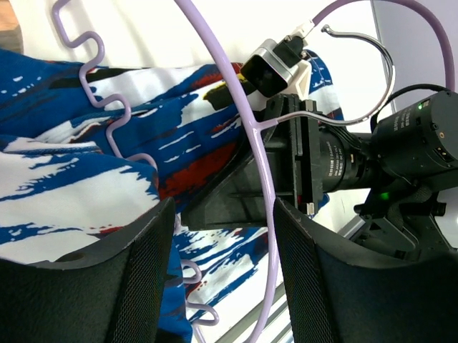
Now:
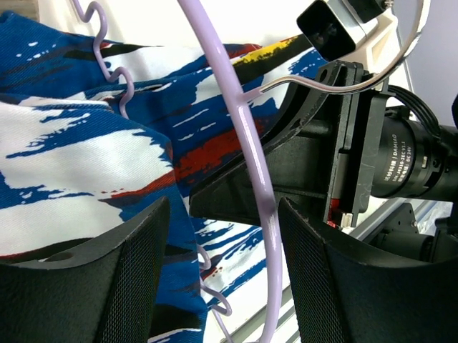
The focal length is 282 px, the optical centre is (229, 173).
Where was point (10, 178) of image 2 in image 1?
[0, 218]
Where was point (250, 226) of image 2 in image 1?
[233, 242]
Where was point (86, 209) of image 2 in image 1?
[76, 242]
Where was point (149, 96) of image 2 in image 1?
[135, 120]
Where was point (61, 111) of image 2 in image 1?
[50, 157]
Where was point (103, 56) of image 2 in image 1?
[88, 81]
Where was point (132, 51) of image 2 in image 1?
[118, 75]
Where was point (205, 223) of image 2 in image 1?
[191, 241]
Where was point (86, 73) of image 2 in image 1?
[72, 100]
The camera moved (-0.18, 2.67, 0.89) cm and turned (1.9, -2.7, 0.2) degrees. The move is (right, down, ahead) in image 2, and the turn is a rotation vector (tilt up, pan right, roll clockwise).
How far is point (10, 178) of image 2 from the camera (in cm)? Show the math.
In image 1: (0, 218)
Lens distortion: small
With the camera's turn undone = (0, 218) rotated by (-1.9, 2.7, -0.2) degrees = (20, 227)
Parallax in y = 227 - 178 = 49 px
Pixels from centre = 227 - 173 = 54 px
Depth = (focal length * move down - pixels from centre * move ahead) / parallax = (282 * 2.67 - 54 * 0.89) / 49 = (752.94 - 48.06) / 49 = 704.88 / 49 = 14.4 cm
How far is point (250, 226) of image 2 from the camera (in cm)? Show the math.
In image 1: (233, 242)
Lens distortion: small
With the camera's turn undone = (233, 242) rotated by (-1.9, 2.7, -0.2) degrees = (247, 252)
Parallax in y = 252 - 226 = 26 px
Pixels from centre = 252 - 173 = 79 px
Depth = (focal length * move down - pixels from centre * move ahead) / parallax = (282 * 2.67 - 79 * 0.89) / 26 = (752.94 - 70.31) / 26 = 682.63 / 26 = 26.3 cm
